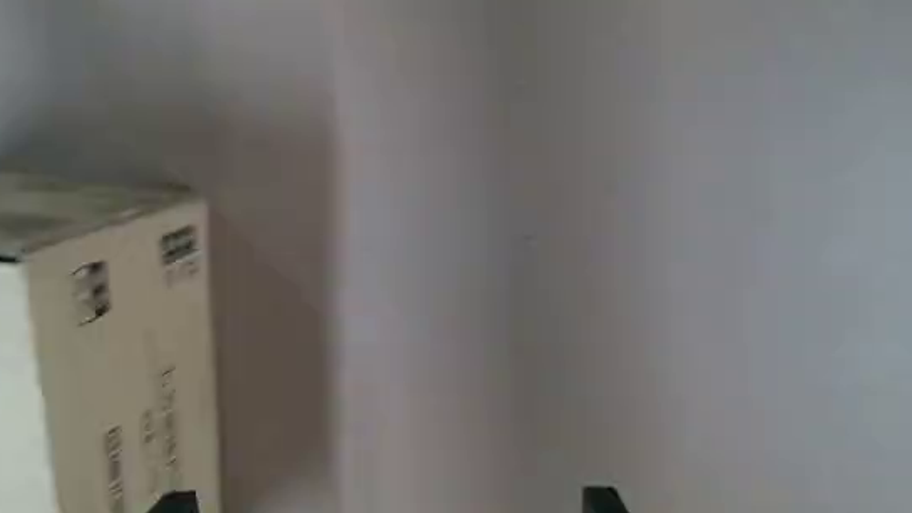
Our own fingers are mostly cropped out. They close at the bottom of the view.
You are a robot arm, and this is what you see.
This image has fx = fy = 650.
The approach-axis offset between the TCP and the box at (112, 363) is 10.9 inches.
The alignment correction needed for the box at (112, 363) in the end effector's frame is 8.2 inches to the left and 1.8 inches down.
